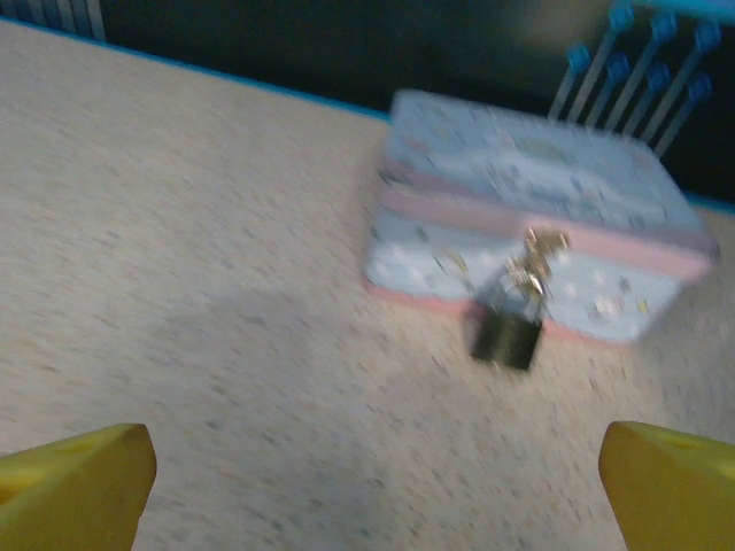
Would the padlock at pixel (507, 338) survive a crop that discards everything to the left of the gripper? yes
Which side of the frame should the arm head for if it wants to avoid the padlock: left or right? left
